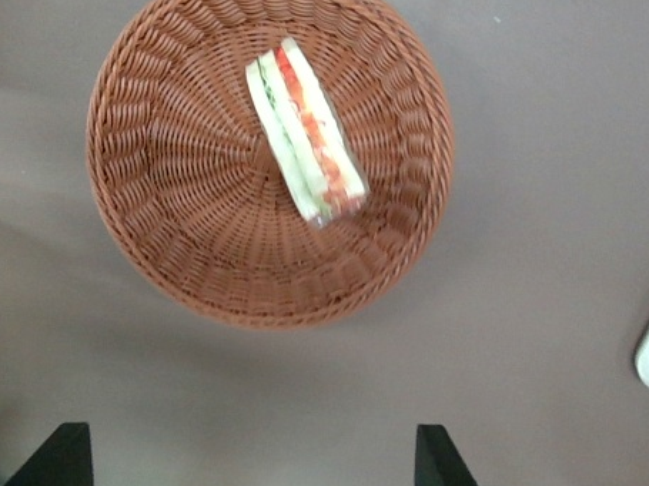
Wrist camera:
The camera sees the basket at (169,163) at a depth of 48 cm.
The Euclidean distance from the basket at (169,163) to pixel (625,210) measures 41 cm.
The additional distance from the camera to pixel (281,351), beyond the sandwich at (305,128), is 16 cm.
